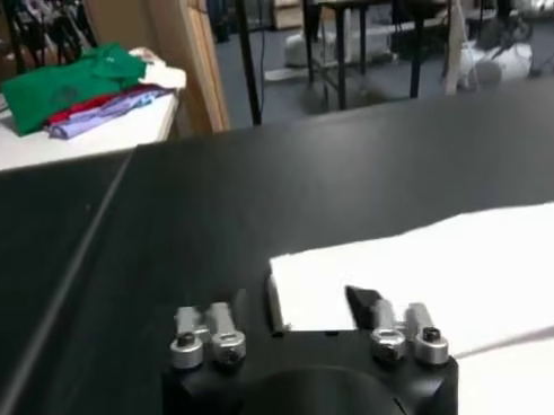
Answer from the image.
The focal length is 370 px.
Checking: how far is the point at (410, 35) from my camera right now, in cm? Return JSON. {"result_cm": 365.9}
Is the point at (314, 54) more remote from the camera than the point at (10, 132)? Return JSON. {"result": true}
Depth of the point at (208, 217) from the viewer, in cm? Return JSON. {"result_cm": 42.6}
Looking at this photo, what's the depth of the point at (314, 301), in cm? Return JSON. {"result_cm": 28.8}
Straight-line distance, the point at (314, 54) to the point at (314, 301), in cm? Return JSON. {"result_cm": 377.6}
